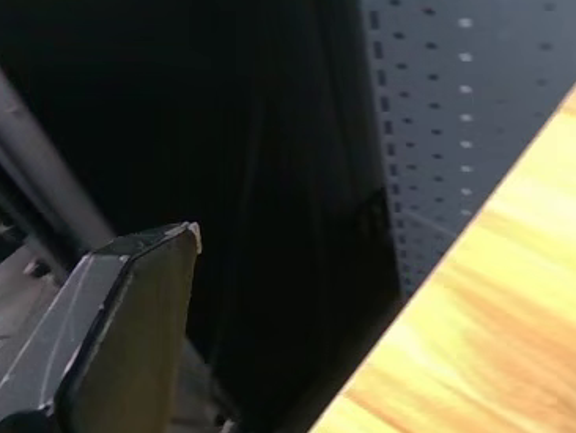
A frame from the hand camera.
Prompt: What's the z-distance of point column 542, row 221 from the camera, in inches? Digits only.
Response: 10.4

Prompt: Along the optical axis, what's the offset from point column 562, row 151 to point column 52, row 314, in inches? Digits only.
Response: -8.5

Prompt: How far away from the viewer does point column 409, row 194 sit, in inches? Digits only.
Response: 25.0

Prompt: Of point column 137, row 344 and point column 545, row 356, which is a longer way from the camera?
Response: point column 545, row 356

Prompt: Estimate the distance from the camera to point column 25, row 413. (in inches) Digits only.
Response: 2.5

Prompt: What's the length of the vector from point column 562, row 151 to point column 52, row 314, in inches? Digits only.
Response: 10.7

